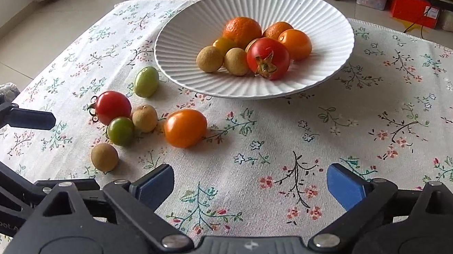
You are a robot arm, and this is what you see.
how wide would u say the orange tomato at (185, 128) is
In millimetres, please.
38 mm.
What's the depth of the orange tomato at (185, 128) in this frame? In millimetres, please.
203 mm.
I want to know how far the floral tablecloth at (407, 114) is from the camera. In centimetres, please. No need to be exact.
23 cm.
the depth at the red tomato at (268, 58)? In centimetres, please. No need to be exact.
21 cm.
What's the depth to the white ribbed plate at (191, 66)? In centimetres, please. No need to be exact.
24 cm.
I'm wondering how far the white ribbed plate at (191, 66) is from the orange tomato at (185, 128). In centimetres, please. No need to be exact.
7 cm.
